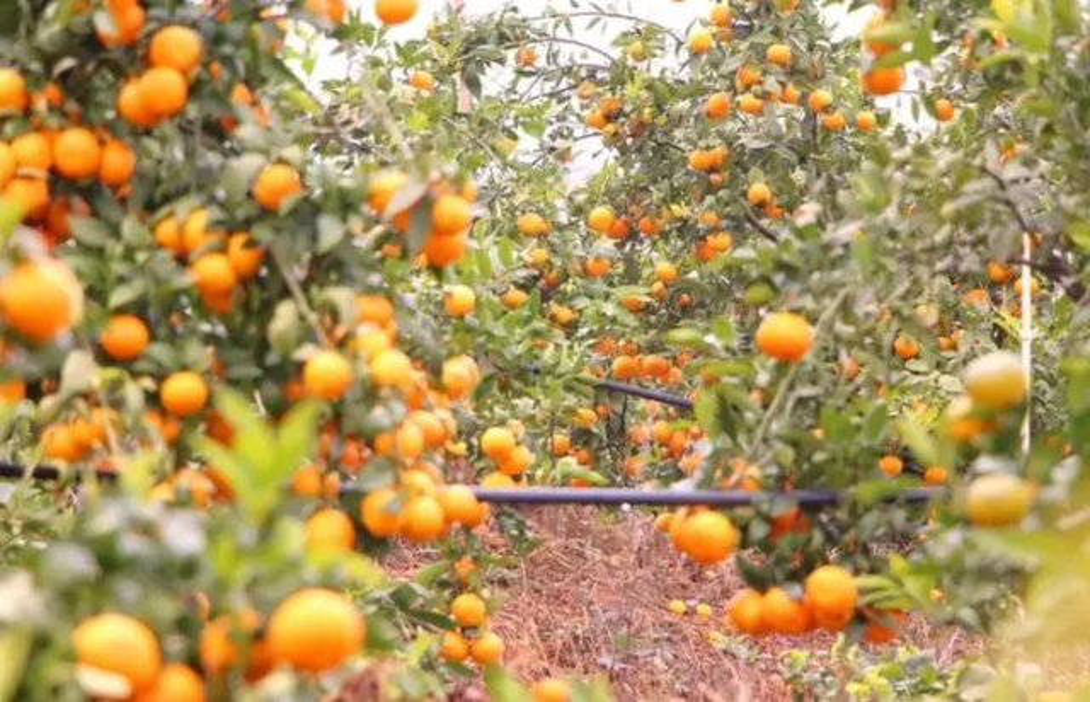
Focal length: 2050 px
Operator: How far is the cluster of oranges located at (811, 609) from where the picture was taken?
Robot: 2.07 m.
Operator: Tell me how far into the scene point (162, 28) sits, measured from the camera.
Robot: 2.10 m.
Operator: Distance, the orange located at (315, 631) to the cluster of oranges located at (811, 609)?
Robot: 0.66 m.
